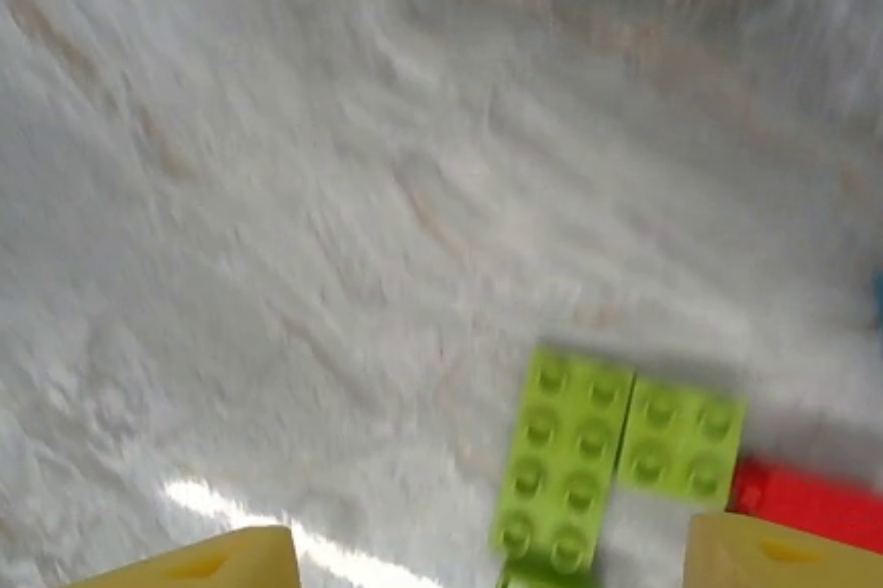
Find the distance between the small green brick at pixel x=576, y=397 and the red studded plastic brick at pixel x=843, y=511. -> ~7.8 cm
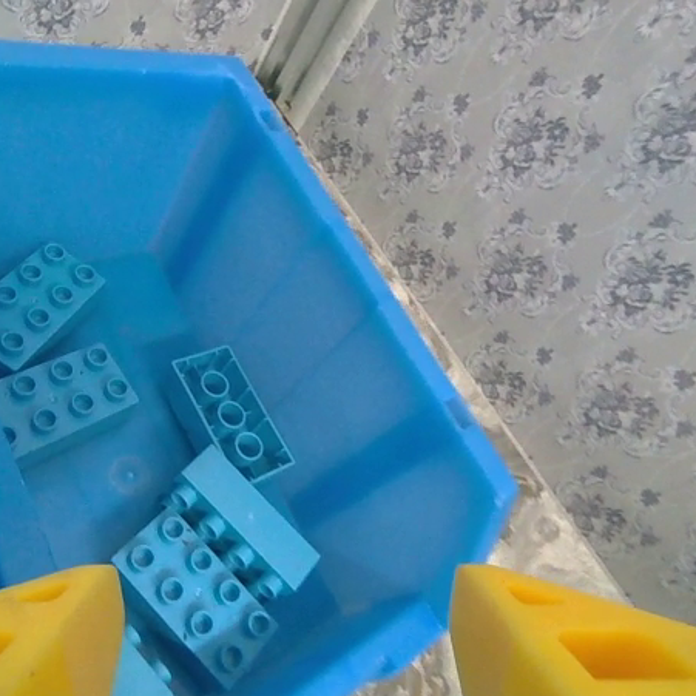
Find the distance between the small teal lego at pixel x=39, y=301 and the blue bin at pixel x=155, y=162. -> ~7.7 cm
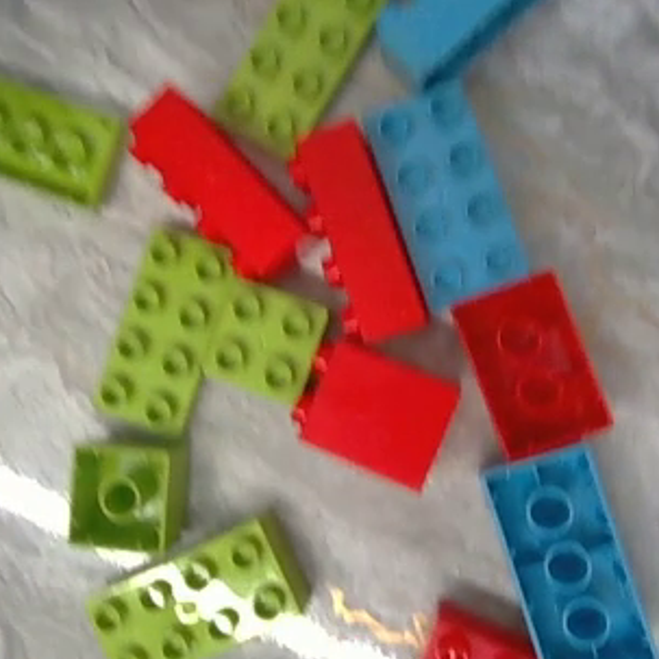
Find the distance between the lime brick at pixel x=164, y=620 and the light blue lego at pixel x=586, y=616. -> ~12.5 cm
